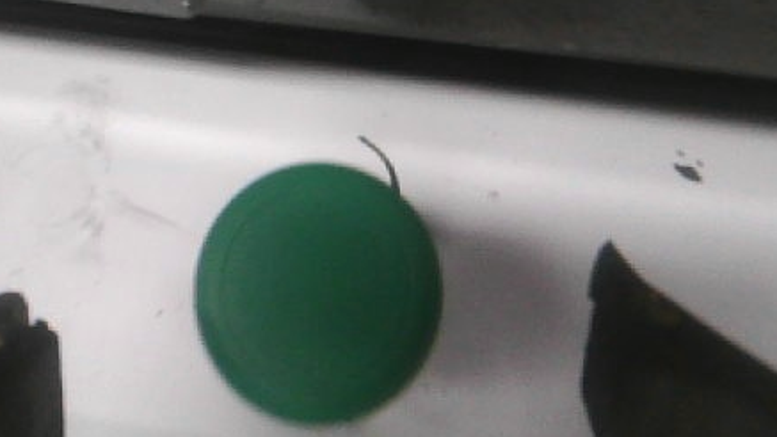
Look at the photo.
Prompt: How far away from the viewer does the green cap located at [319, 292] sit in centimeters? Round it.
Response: 13 centimetres

